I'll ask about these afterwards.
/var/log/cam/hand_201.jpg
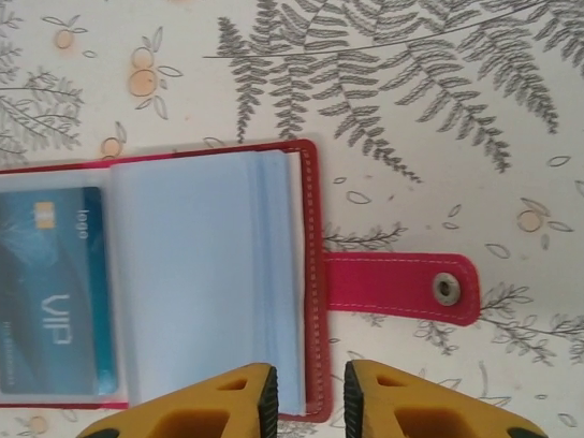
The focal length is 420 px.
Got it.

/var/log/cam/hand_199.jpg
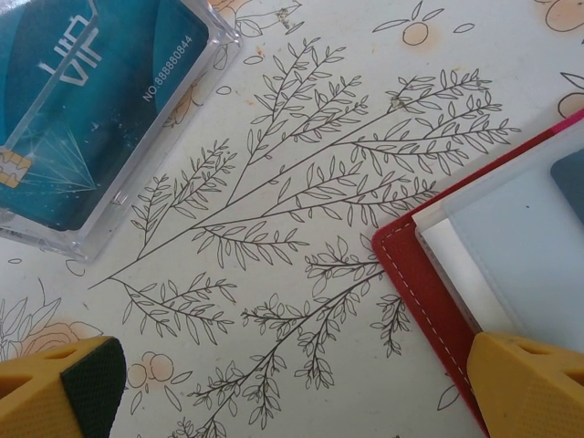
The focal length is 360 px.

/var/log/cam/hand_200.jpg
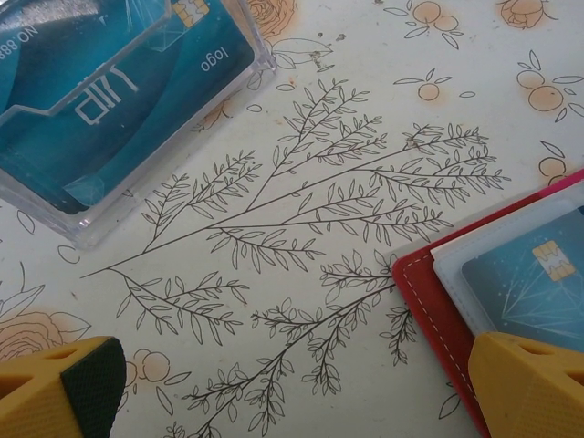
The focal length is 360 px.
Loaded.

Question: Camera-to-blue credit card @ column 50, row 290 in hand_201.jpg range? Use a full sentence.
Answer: The z-distance from the camera to the blue credit card @ column 50, row 290 in hand_201.jpg is 17.8cm.

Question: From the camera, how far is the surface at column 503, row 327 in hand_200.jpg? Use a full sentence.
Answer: The surface at column 503, row 327 in hand_200.jpg is at a depth of 10.1cm.

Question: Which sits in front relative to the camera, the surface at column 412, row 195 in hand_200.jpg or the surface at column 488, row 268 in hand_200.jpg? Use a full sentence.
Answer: From the camera's viewpoint, the closer of the surface at column 412, row 195 in hand_200.jpg and the surface at column 488, row 268 in hand_200.jpg is the surface at column 488, row 268 in hand_200.jpg.

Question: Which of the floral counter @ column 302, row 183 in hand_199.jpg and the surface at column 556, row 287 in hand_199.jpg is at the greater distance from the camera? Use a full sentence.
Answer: Ranking the floral counter @ column 302, row 183 in hand_199.jpg and the surface at column 556, row 287 in hand_199.jpg by depth, the farther comes out as the floral counter @ column 302, row 183 in hand_199.jpg.

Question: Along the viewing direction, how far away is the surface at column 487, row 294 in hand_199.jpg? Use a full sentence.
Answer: The distance from the camera to the surface at column 487, row 294 in hand_199.jpg is 9.2cm.

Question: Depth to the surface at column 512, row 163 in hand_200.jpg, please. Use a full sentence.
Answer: The surface at column 512, row 163 in hand_200.jpg lies at roughly 12.8cm from the camera.

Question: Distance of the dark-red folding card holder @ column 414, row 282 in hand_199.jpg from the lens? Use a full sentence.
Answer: In camera coordinates, the dark-red folding card holder @ column 414, row 282 in hand_199.jpg has a depth of 10.3cm.

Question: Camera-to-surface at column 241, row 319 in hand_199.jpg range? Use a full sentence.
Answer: The surface at column 241, row 319 in hand_199.jpg sits 11.8cm from the camera.

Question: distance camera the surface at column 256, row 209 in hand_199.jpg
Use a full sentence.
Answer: Looking through the camera, the surface at column 256, row 209 in hand_199.jpg is about 12.4cm away.

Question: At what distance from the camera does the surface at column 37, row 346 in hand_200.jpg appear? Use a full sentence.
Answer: The distance from the camera to the surface at column 37, row 346 in hand_200.jpg is 12.2cm.

